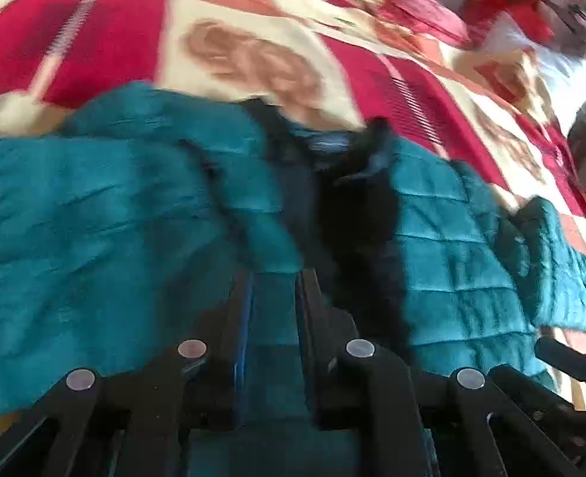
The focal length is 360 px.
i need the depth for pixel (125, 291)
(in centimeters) Approximately 19.7 centimeters.
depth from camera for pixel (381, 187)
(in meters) Approximately 0.322 meters.
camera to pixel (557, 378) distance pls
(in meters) Approximately 0.332 meters.
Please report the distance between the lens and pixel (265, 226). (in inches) Approximately 10.5 inches.
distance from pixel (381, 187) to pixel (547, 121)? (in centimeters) Approximately 76.7 centimeters.
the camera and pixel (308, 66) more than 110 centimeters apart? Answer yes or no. No.
